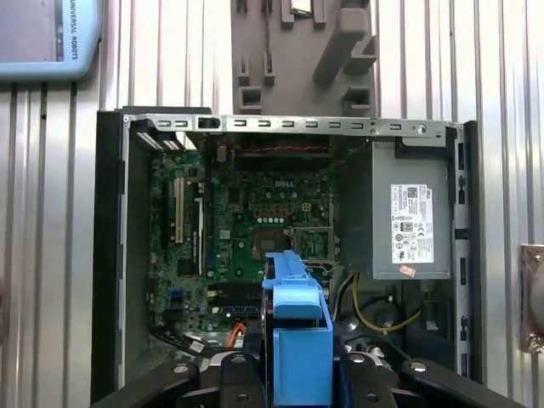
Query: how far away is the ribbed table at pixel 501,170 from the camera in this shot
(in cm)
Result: Close to 51.1 cm.
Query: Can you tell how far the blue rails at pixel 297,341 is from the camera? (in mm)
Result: Roughly 121 mm.
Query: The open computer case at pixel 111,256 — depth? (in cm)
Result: Looks like 29.5 cm.
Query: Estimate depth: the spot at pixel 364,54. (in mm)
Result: About 457 mm from the camera.
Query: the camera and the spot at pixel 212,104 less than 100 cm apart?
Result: Yes
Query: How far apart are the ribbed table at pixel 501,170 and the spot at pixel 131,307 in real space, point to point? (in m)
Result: About 0.547 m.
